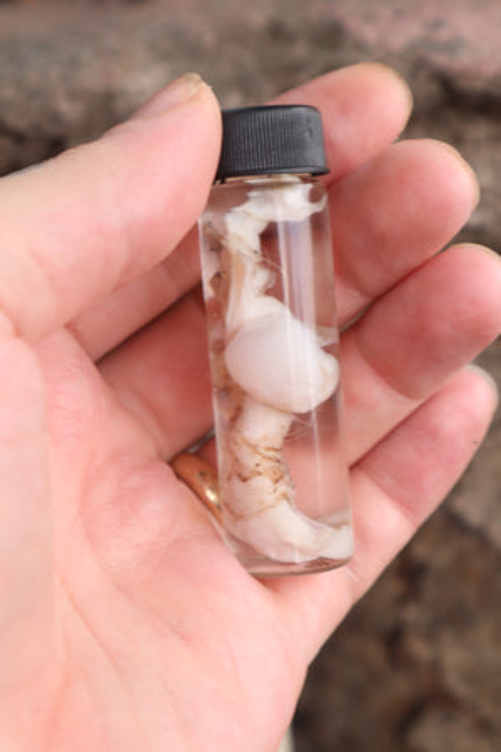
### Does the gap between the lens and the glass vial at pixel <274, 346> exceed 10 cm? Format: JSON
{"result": true}

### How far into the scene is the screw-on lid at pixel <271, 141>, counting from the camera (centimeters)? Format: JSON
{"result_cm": 19.7}

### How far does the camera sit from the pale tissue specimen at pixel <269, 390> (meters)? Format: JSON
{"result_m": 0.201}

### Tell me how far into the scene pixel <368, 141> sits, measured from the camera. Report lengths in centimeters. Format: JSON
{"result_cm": 22.0}

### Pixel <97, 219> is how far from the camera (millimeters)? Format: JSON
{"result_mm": 180}

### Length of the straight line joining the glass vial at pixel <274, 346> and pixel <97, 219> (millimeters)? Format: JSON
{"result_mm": 36}

